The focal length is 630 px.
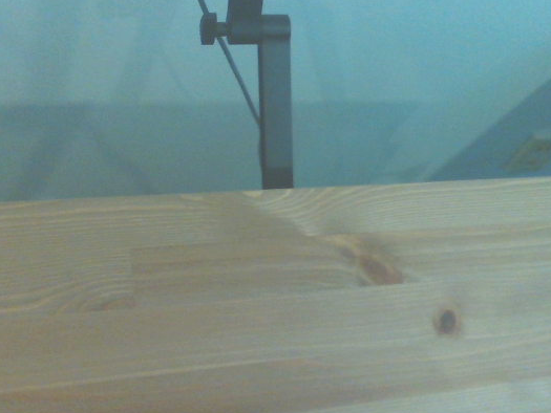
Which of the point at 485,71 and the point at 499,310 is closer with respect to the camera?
the point at 499,310

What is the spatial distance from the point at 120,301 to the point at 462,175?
0.983 meters

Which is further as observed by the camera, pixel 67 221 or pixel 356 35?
pixel 356 35

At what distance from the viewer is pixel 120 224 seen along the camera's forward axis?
1.506 feet

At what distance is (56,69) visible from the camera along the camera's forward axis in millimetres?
779

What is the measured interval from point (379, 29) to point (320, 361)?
0.526 metres

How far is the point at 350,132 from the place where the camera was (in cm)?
104.7

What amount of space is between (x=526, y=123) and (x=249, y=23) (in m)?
0.756

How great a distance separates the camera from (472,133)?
113.1 cm

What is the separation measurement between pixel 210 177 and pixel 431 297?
2.163ft

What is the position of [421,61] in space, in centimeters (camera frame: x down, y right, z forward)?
(-20.8, 20.8, 90.9)

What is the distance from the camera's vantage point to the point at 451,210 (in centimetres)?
52.3

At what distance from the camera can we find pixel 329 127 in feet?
3.348

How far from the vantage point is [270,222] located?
48.4 cm

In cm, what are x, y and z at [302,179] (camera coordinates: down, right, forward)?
(-4.9, 5.0, 116.6)

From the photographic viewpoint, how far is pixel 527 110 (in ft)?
3.590

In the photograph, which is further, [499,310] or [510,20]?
[510,20]

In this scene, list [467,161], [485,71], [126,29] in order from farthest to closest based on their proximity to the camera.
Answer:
[467,161] → [485,71] → [126,29]

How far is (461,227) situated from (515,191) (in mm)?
69

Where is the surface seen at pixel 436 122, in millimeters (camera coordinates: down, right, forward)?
(-143, 270, 1072)

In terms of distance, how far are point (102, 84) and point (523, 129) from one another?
750 millimetres

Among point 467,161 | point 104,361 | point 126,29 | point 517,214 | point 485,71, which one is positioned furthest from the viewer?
point 467,161

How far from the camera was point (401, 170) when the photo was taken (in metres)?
1.209
